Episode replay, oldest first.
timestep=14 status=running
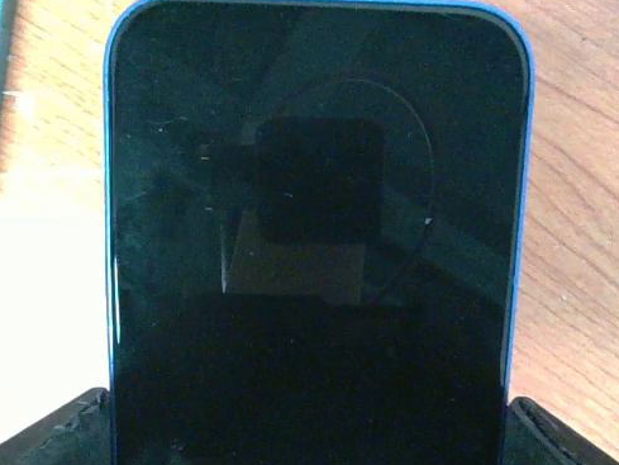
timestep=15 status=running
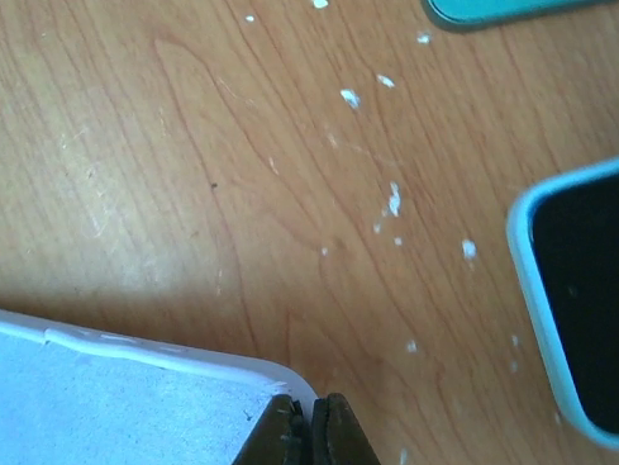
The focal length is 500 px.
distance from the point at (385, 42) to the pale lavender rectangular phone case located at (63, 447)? 6 inches
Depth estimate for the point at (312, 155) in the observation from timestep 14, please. 3 inches
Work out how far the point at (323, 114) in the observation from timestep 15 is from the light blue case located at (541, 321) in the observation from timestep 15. 3 inches
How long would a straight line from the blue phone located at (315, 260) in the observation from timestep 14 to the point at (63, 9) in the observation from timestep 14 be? 4 inches
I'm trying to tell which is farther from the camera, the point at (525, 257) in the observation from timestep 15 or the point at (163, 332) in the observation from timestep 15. the point at (163, 332) in the observation from timestep 15
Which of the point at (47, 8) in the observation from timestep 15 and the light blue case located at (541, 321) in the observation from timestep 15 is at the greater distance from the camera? the point at (47, 8) in the observation from timestep 15
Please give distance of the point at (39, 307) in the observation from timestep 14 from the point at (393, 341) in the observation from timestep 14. 4 inches
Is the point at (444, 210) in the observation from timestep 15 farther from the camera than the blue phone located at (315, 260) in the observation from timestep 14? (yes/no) yes
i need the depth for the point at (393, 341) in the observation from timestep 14 3 inches
